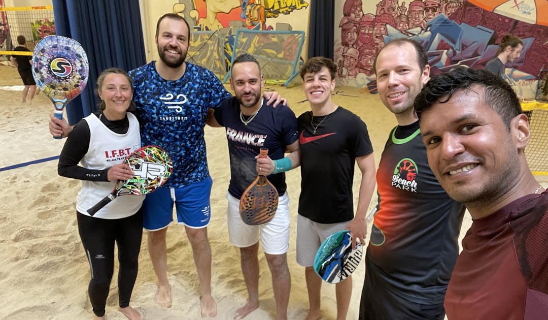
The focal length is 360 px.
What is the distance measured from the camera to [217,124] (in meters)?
2.76

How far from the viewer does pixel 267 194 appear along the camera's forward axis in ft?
7.93

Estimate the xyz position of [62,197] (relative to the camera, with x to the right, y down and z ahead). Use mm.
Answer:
(-2627, 469, 4492)

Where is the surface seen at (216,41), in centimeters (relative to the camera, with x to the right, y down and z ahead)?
(-174, -358, 1095)

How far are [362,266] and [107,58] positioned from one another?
3.78 metres

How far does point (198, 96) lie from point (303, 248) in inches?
51.6

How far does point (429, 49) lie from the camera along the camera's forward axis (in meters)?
9.16

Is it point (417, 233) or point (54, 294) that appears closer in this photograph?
point (417, 233)

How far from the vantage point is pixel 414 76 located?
5.75 feet

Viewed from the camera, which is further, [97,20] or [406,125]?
[97,20]

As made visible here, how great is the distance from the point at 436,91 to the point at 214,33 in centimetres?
1077

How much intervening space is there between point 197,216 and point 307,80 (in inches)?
51.8

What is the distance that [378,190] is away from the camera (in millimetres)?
1916

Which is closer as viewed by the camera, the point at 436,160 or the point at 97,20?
the point at 436,160

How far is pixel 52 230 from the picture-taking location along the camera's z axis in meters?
3.85

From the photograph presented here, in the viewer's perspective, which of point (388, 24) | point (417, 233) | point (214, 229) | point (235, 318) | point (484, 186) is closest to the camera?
point (484, 186)

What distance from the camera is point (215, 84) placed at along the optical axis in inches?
107

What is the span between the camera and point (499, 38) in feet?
27.5

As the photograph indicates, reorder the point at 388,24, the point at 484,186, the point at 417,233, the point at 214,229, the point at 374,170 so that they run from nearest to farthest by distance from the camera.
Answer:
the point at 484,186, the point at 417,233, the point at 374,170, the point at 214,229, the point at 388,24

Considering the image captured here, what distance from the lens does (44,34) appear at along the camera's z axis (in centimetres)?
1171

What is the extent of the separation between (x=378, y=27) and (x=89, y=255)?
9224mm

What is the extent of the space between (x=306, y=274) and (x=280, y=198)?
24.4 inches

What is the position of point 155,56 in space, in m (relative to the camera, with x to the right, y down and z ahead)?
(-3.49, -3.05, 10.63)
